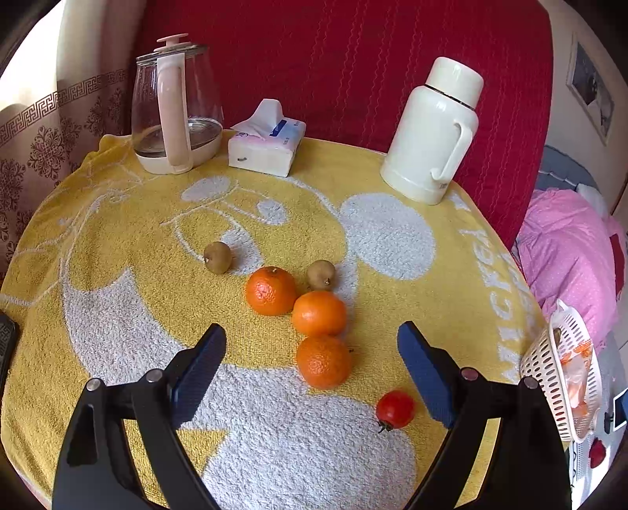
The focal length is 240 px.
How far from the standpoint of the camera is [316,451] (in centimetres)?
12.4

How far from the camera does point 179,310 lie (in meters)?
0.172

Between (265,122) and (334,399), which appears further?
(265,122)

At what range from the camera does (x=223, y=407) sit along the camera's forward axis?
0.133 metres

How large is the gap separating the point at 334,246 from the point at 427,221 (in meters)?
0.165

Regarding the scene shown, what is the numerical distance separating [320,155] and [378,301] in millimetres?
278

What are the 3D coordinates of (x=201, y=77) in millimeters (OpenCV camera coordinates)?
(-153, -253, 240)

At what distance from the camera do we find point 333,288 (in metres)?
0.216

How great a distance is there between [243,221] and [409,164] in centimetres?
26.5

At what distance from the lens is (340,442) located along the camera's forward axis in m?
0.131

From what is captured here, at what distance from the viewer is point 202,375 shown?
80mm

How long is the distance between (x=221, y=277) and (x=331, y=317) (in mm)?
102

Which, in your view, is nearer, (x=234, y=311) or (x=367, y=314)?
(x=234, y=311)

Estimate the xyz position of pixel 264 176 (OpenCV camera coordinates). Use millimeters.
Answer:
(-65, -114, 317)

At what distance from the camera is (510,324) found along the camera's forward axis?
222 millimetres

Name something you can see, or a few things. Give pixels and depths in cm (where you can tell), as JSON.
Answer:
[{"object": "tissue box", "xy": [267, 145], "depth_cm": 29.2}, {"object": "white thermos", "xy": [436, 133], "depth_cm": 27.7}, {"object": "yellow towel", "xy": [118, 243], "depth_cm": 19.2}, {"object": "glass kettle", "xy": [175, 114]}, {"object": "small tomato", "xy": [395, 409], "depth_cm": 13.2}]

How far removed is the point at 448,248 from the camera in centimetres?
29.0

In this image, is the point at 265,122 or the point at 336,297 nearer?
the point at 336,297
